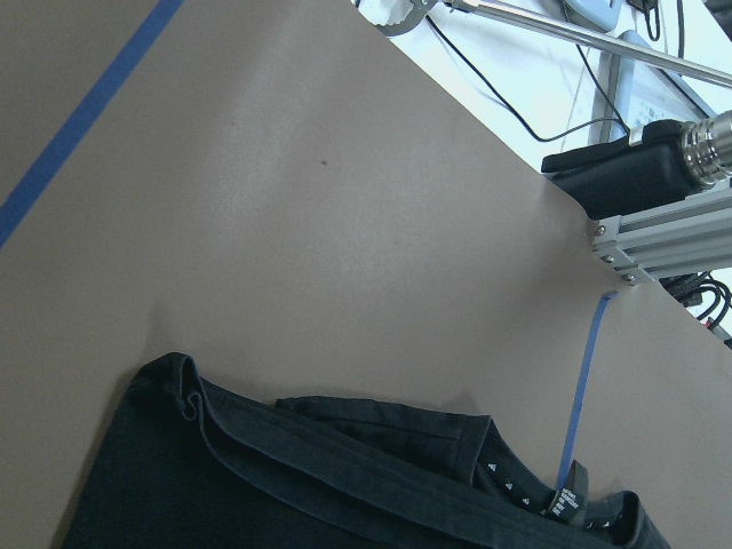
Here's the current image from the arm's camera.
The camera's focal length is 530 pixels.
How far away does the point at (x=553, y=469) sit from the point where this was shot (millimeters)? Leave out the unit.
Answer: 405
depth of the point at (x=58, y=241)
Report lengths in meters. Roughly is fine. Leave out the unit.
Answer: 0.25
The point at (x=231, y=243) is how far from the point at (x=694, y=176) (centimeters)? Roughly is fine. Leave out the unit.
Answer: 36
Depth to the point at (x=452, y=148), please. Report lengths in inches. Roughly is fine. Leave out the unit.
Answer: 16
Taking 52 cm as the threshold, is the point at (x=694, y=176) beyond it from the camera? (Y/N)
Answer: N
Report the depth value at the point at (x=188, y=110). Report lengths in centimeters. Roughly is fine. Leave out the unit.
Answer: 30
